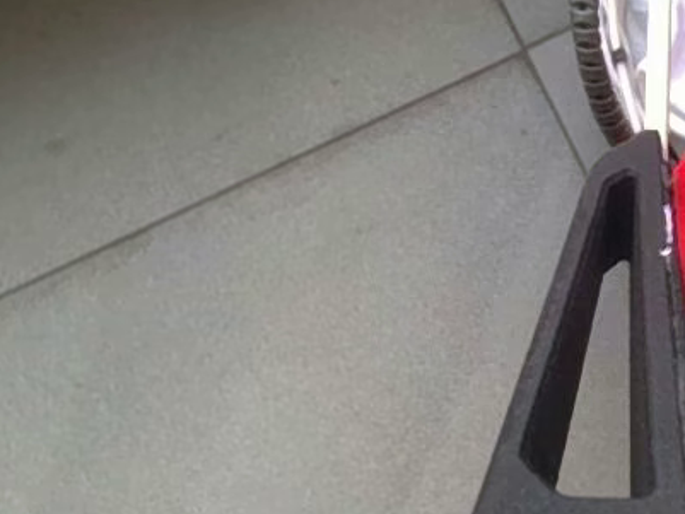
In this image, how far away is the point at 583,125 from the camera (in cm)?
87.4

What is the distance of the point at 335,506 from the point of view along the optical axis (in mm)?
863

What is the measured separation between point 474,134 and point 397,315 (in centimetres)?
15.7

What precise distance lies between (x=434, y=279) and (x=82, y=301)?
26.3 cm

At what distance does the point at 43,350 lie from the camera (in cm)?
89.2

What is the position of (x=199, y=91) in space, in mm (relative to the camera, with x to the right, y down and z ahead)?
(-106, -130, 909)

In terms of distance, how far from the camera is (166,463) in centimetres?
87.6

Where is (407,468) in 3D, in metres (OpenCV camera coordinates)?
(0.053, 0.162, 0.862)

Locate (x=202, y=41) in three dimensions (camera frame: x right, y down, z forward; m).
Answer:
(-0.105, -0.170, 0.913)

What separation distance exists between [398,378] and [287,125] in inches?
8.56

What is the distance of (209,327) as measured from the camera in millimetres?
887

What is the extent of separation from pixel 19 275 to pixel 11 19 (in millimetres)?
200

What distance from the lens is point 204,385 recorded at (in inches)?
34.71

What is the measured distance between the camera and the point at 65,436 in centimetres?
88.4

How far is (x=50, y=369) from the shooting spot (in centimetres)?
89.0

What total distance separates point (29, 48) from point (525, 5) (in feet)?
1.27

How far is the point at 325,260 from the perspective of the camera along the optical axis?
88.6cm

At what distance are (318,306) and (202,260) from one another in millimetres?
95
